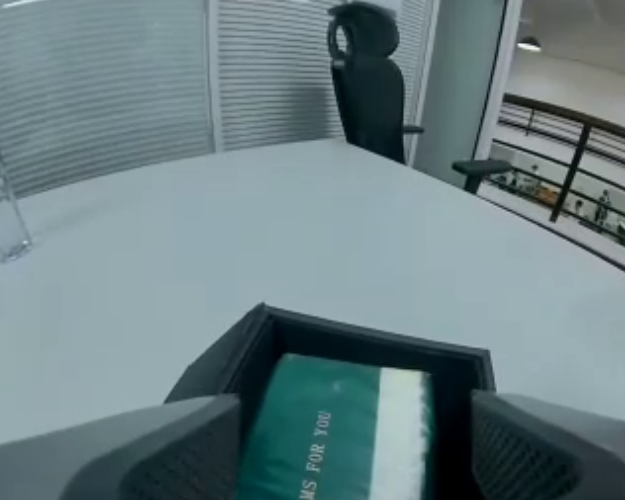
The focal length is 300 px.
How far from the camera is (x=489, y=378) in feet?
0.40

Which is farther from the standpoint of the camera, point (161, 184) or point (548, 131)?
point (548, 131)

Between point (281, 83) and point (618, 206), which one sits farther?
point (618, 206)

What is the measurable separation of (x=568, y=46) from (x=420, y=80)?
2761 mm

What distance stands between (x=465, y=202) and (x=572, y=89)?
11.653ft

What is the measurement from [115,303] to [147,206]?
24.0cm

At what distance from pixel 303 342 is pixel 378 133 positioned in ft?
2.71

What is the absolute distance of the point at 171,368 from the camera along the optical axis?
229 millimetres

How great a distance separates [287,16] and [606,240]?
2625 mm

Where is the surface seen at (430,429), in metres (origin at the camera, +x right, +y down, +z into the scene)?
(0.044, 0.071, 0.100)

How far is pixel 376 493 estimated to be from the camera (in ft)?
0.27

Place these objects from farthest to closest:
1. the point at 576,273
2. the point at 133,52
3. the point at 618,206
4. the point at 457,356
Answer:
the point at 618,206
the point at 133,52
the point at 576,273
the point at 457,356

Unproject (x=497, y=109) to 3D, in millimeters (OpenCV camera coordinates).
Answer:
(1409, -1123, 1932)

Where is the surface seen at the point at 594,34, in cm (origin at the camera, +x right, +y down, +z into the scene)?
(272.1, -224.3, 180.4)

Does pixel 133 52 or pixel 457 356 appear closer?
pixel 457 356

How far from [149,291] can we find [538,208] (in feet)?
9.21

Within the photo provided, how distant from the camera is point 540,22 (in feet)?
8.09

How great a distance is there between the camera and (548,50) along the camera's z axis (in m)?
2.53

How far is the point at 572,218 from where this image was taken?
6.329 feet

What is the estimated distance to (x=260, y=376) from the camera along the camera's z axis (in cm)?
14.5

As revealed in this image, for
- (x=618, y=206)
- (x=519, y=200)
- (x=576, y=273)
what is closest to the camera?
(x=576, y=273)

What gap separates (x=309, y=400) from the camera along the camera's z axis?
4.50 inches

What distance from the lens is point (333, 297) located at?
30.5 centimetres
